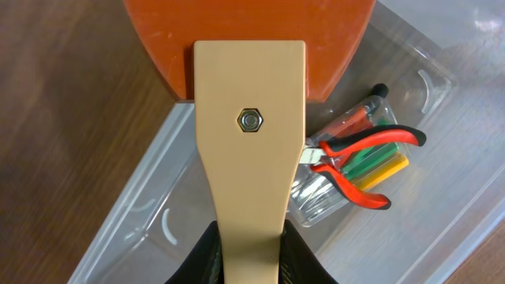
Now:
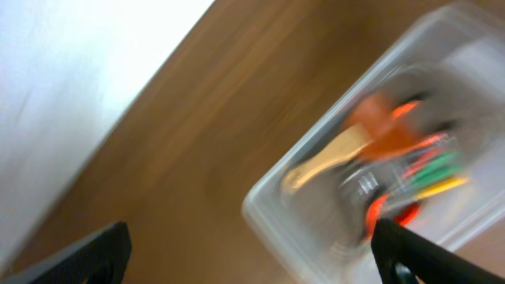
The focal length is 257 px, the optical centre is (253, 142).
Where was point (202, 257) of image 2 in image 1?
out of view
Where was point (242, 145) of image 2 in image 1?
[81, 176]
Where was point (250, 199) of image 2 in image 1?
out of view
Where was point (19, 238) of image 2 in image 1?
out of view
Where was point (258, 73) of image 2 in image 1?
[71, 51]
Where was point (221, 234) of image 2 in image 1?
out of view
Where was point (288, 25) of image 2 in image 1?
out of view
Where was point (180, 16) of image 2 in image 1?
out of view
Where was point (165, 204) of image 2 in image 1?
out of view
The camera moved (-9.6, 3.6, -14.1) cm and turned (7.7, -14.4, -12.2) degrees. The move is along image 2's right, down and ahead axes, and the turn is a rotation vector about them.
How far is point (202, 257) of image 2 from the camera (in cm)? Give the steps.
Same point in image 1: out of view, so can't triangulate
Depth by eye ≈ 45.3 cm
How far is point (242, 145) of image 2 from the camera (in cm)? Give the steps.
Same point in image 1: (81, 176)
Lens distortion: small
With the camera's turn undone = (81, 176) rotated by (-7.7, 14.4, 12.2) degrees = (154, 178)
Shift in x = 154 - 242 = -88 px
Pixels from centre = 154 - 253 = -99 px
Depth = (focal length × move right - pixels from centre × move ahead) / shift = (257 × (-9.6) - (-99) × (-14.1)) / (-88) = (-2467.2 - 1395.9) / (-88) = -3863.1 / (-88) = 43.9 cm
